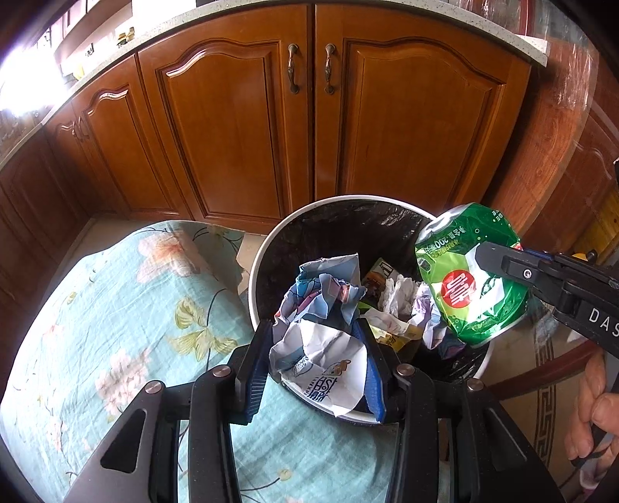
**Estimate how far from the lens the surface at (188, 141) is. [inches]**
20.8

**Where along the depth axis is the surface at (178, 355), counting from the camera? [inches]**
6.3

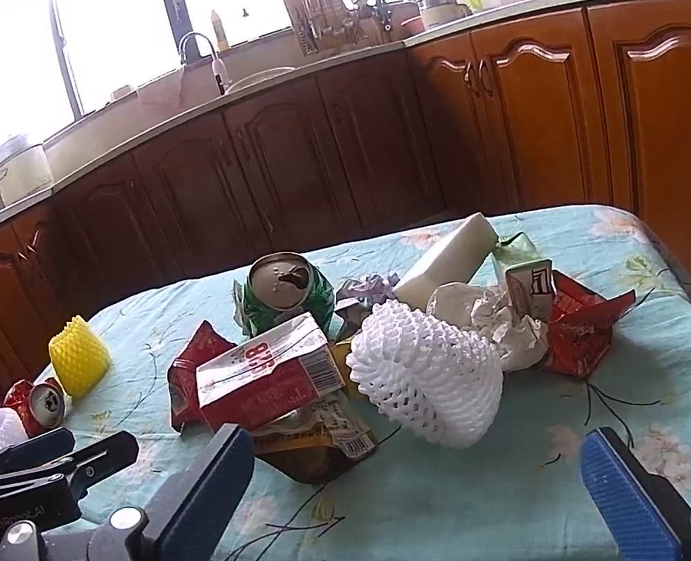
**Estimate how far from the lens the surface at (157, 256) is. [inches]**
59.0

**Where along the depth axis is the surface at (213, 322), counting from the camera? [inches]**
18.9

